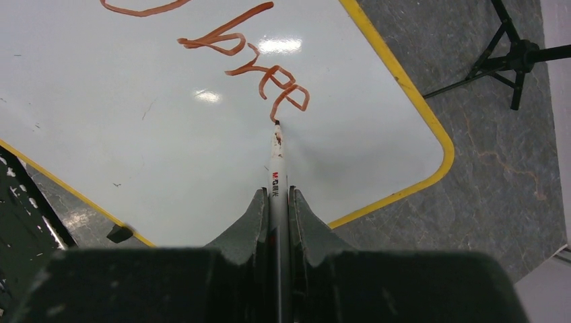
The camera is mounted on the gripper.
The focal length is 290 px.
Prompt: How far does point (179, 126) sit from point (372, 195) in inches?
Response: 5.6

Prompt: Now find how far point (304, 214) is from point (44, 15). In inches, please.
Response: 7.6

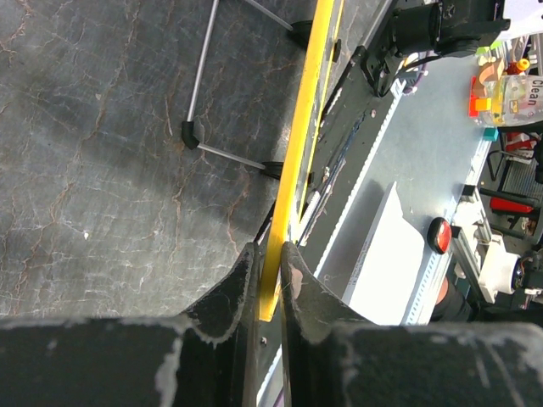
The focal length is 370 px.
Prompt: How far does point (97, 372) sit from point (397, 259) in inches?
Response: 24.8

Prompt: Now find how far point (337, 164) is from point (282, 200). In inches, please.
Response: 14.6

